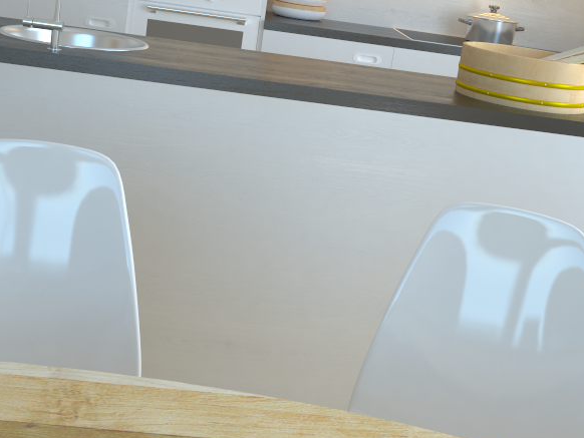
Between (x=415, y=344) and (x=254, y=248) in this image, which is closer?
(x=415, y=344)

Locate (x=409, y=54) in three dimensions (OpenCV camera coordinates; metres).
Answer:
(0.54, -0.75, 3.97)

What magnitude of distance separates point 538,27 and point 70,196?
3.57m

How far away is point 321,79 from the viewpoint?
7.67 ft

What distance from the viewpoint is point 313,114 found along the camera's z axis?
222 centimetres

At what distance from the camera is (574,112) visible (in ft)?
7.76

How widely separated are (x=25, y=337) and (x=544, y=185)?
1363mm

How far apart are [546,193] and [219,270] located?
2.86 feet

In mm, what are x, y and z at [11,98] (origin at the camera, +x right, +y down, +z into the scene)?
(-682, -294, 2178)

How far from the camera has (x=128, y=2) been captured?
3871 mm

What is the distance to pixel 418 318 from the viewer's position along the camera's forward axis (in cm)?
154

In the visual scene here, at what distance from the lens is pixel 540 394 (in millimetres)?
1502

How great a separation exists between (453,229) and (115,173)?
0.58 metres

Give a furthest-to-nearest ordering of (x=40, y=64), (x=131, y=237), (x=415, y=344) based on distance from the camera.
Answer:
(x=131, y=237) > (x=40, y=64) > (x=415, y=344)

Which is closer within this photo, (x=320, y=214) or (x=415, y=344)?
(x=415, y=344)

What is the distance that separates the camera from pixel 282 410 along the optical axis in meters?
1.13

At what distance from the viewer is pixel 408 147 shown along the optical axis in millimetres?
2252

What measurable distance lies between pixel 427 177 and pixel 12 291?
1.12 meters

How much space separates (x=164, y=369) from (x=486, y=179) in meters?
0.97

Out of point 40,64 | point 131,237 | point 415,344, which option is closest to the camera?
point 415,344

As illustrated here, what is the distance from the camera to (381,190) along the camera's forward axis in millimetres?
2284

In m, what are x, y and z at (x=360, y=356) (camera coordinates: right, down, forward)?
(0.18, 0.36, 2.42)
